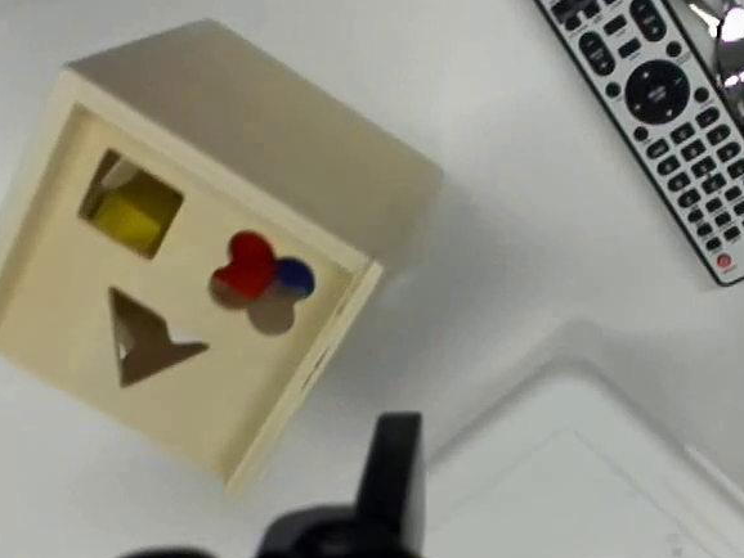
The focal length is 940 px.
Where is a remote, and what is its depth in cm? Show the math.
Pixel: (636, 57)
Endpoints: (607, 111), (699, 52)
Size in pixels = sqrt((699 - 607)^2 + (111 - 52)^2) = 109 px
Actual size: about 4.9 cm
Distance from the camera = focal length * actual size / size in pixels = 940 * 4.9 / 109 = 42.3 cm
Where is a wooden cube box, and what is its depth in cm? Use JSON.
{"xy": [207, 169], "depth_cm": 35.3}
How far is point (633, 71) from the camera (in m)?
0.434
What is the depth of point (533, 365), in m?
0.528
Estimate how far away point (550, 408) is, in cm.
40.5
